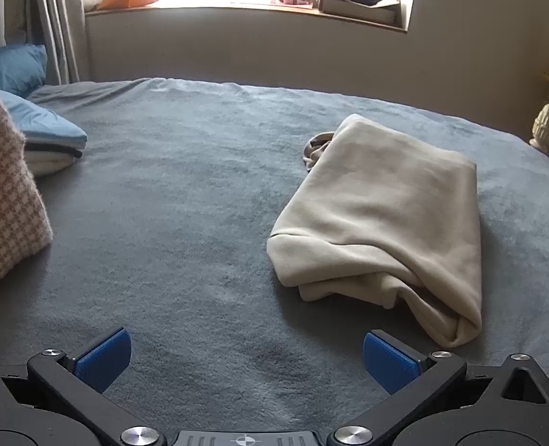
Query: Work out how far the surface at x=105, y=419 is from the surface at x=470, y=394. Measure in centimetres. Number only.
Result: 9.4
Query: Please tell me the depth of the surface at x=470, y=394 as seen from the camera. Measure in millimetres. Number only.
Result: 83
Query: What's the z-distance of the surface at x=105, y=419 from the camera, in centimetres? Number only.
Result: 6.1
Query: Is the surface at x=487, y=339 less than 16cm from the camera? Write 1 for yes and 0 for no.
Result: 0
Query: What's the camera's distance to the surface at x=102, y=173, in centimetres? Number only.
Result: 48.5
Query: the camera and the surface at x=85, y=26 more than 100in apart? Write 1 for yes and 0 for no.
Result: 0
